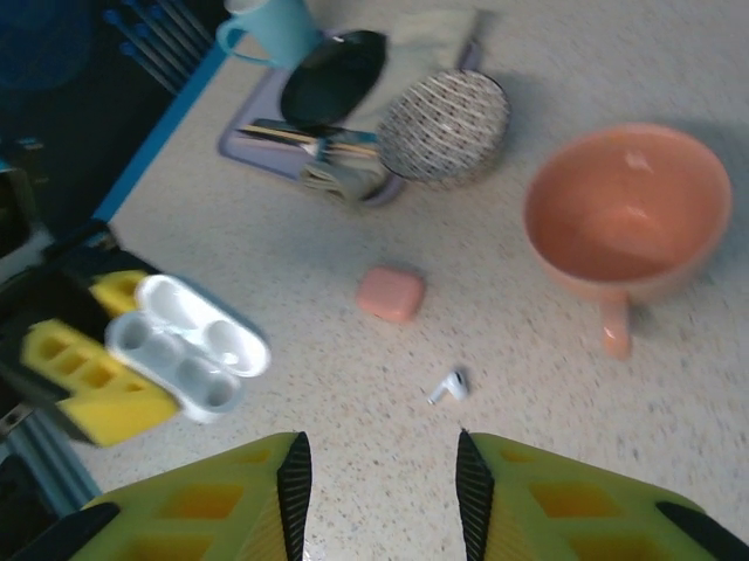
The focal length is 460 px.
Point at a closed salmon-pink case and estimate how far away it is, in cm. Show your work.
Position in the image: (390, 293)
Edge pixels: (362, 279), (422, 303)
Apparent span = sqrt((422 - 362)^2 + (303 - 279)^2) = 65 px
Actual span ≈ 5.8 cm
Depth = focal length * actual span / apparent span = 460 * 5.8 / 65 = 41.0 cm
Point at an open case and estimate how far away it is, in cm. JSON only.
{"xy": [187, 351], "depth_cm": 19.1}
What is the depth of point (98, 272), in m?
0.21
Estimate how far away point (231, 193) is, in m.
0.58
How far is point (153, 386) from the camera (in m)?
0.18
